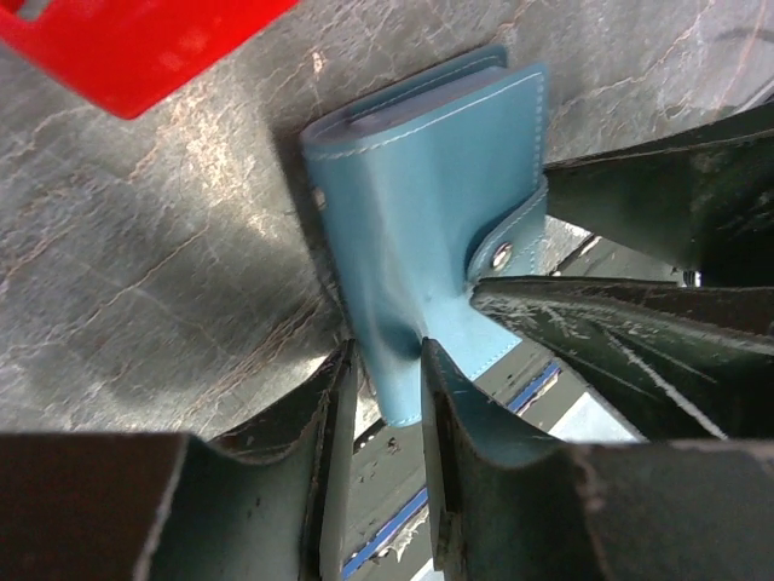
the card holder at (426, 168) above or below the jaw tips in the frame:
above
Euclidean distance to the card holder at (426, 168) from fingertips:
0.060 metres
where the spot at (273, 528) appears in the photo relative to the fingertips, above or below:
below
